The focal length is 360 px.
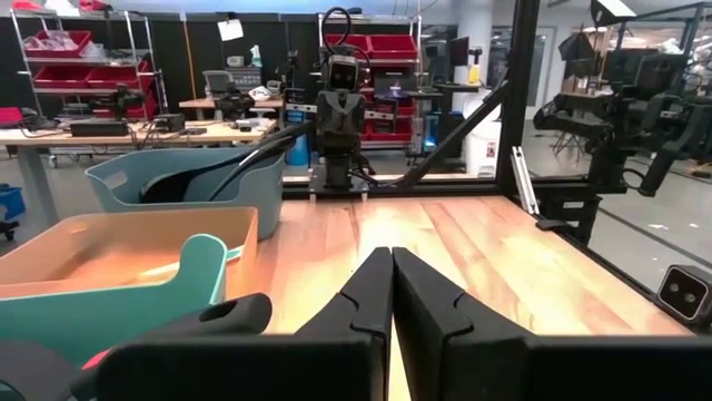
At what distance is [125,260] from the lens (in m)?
0.51

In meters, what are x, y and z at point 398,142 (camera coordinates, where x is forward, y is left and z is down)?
(4.790, -0.530, -0.818)

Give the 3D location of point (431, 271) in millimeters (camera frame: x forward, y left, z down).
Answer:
(86, -17, 16)

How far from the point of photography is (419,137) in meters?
4.53

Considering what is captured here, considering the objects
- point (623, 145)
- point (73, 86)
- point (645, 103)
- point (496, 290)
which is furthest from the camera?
point (73, 86)

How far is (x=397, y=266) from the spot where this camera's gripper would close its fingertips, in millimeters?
19

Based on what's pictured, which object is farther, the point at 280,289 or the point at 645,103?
the point at 645,103

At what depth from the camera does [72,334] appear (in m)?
0.33

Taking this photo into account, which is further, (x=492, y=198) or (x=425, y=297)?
(x=492, y=198)

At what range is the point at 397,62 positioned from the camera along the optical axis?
4.54 meters

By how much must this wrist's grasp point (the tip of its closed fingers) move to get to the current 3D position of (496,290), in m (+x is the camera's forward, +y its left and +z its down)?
(0.330, -0.159, 0.087)

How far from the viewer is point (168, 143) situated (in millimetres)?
1948

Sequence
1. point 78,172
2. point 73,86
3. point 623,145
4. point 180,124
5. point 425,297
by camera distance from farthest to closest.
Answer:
point 73,86, point 78,172, point 180,124, point 623,145, point 425,297

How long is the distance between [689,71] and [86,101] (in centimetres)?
569.9

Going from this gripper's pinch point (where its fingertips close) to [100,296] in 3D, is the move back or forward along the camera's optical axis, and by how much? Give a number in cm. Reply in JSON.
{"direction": "forward", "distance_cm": 20.9}

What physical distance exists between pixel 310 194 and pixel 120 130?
1748mm

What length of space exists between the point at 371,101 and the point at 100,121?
10.563ft

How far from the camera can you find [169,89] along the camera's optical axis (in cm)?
474.4

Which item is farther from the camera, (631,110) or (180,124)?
(180,124)

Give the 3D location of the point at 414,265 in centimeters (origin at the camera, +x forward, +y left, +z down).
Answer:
(9.0, -1.4, 1.5)

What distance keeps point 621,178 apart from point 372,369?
958 mm

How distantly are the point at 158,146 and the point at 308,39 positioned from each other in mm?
3288

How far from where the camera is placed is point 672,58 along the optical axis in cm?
64.4

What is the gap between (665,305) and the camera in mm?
394

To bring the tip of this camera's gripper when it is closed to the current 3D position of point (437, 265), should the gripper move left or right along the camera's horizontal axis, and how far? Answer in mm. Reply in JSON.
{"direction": "right", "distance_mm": 99}

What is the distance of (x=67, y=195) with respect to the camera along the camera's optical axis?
10.885 ft

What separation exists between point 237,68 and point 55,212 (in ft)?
9.78
